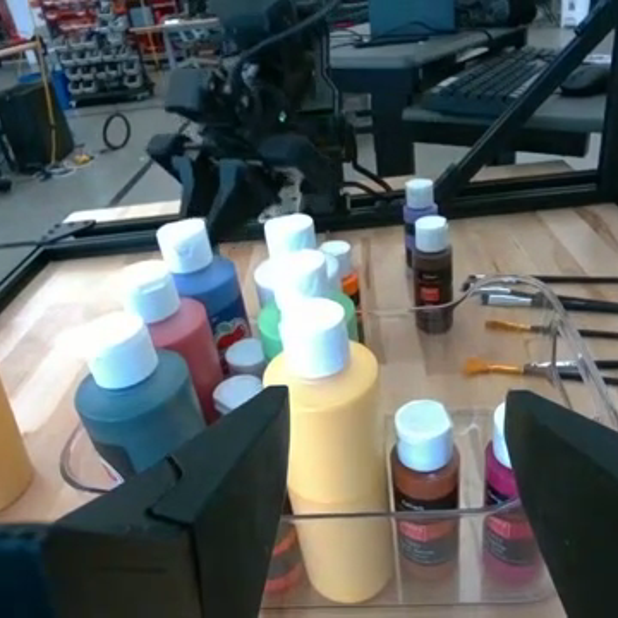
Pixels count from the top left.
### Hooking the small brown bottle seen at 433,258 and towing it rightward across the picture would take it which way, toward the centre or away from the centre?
away from the centre

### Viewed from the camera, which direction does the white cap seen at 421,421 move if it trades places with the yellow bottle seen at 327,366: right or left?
left

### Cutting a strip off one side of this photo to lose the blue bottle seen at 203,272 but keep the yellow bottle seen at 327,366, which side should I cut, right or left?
left

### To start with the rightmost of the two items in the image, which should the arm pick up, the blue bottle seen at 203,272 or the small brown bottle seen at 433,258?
the small brown bottle

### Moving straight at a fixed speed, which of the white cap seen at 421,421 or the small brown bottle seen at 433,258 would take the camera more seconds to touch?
the small brown bottle

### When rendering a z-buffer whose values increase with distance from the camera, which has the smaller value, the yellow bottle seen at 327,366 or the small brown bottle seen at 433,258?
the yellow bottle

